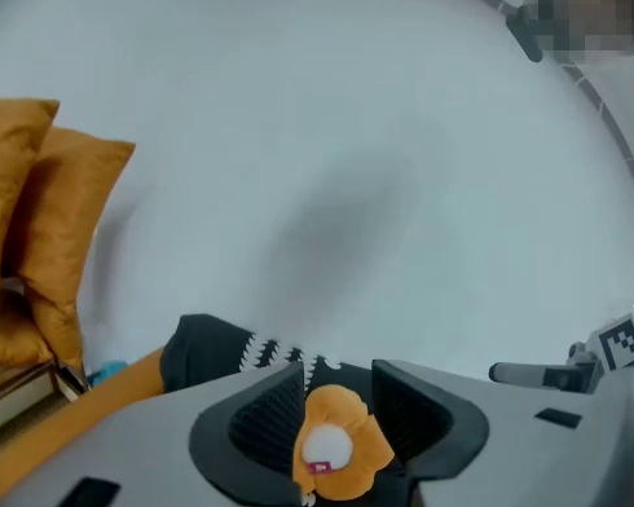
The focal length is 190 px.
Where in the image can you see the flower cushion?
[339,445]

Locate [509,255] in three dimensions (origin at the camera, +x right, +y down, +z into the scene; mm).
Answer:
(598, -5, 444)

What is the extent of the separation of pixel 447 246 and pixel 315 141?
0.450m

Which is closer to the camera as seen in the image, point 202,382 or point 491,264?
point 202,382

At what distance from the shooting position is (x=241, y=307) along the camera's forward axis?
487 millimetres

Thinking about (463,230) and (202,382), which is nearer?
(202,382)

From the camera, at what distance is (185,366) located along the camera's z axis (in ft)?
1.286

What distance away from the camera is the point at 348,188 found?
1.562 ft

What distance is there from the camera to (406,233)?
0.466m

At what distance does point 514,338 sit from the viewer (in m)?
0.435

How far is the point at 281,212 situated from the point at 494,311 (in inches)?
27.39

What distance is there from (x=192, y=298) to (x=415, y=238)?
62.7 cm

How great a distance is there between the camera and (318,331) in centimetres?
47.4

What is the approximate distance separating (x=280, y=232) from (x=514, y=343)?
851 millimetres

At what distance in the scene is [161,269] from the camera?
1.652ft

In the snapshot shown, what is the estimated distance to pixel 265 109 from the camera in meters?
0.488

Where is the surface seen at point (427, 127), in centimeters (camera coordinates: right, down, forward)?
(30.9, -37.5, 46.2)
